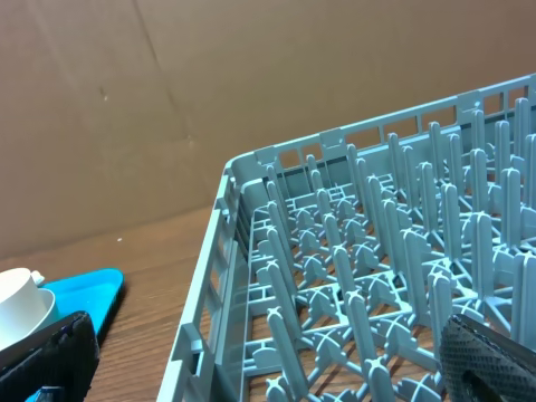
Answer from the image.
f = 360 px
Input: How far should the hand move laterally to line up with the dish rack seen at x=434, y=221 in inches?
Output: 6.9 inches to the right.
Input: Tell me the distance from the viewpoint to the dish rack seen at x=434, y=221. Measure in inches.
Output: 15.0 inches.
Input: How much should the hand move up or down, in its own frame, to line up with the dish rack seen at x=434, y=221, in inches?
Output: 4.3 inches down.
